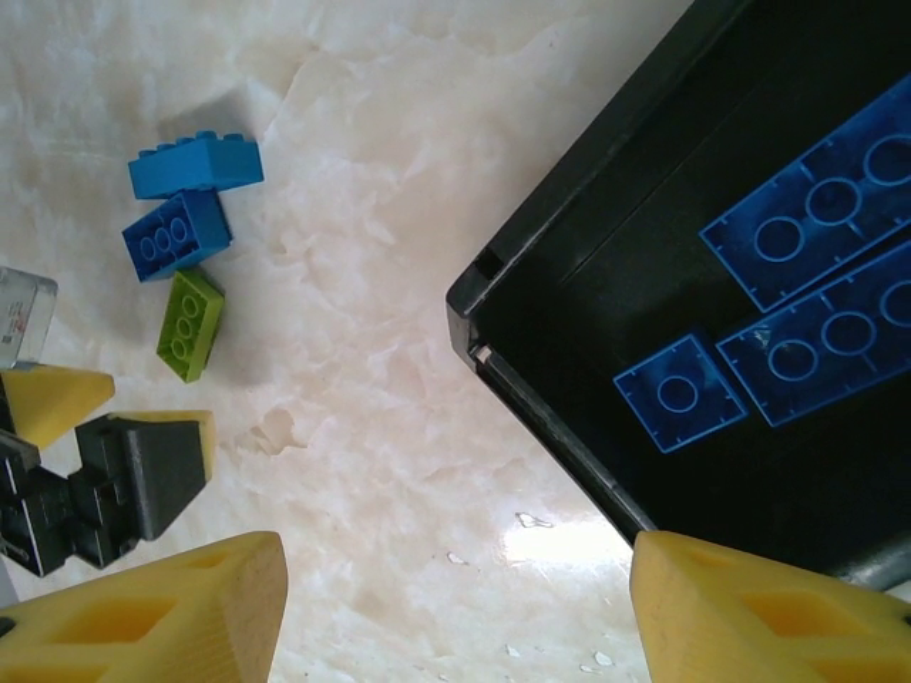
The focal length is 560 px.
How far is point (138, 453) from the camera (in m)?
0.24
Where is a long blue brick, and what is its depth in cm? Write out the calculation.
Position in the image: (840, 340)
Edge pixels: (813, 293), (863, 389)
Size in pixels = sqrt((863 - 813)**2 + (389 - 293)**2) = 108 px
Actual size ~ 3.1 cm
Distance = focal length * actual size / size in pixels = 560 * 3.1 / 108 = 16.1 cm
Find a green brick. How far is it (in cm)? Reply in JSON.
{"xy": [194, 302], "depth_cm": 32.1}
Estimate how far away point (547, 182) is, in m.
0.14
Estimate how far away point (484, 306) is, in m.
0.16
